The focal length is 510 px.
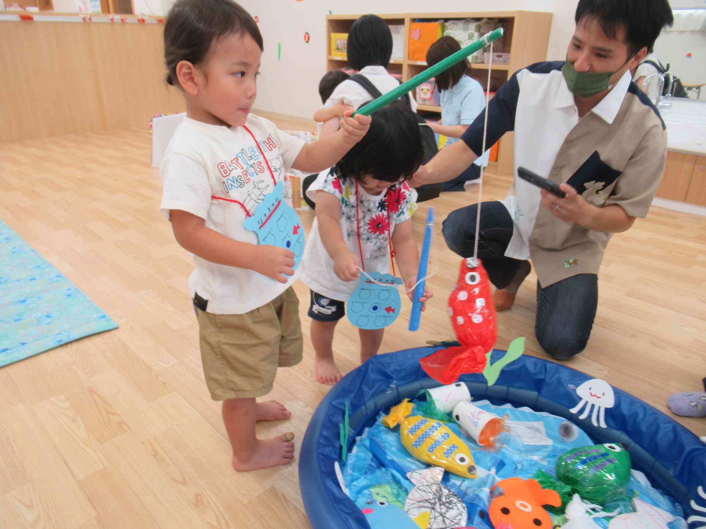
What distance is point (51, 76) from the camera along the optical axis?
4332 mm

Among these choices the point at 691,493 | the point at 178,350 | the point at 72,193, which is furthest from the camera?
the point at 72,193

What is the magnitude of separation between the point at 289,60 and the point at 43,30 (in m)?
2.11

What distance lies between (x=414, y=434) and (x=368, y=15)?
1.52 meters

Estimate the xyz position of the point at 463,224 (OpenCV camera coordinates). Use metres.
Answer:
(0.35, -0.13, 1.63)

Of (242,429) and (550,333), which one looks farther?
(550,333)

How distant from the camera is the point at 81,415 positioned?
1.22m

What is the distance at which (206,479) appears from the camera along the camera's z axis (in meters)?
1.05

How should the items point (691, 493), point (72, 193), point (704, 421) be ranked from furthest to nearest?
1. point (72, 193)
2. point (704, 421)
3. point (691, 493)

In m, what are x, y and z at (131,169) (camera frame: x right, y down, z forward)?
(-1.45, -0.62, 3.36)

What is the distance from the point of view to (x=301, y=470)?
0.94 metres

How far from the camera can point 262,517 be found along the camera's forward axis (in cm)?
96

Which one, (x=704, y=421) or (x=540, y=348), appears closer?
(x=704, y=421)

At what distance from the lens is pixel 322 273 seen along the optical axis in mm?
1210

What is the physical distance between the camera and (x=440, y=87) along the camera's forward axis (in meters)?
2.78

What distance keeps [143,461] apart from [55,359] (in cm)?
53

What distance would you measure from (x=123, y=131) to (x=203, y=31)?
4.43 metres

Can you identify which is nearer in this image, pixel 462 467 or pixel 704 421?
pixel 462 467

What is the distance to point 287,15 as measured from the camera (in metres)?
4.96

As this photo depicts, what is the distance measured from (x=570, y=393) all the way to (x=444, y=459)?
365 mm

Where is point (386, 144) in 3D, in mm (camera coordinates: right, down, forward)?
(64, -226, 964)

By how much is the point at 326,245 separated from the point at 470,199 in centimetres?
187

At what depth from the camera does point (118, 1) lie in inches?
216
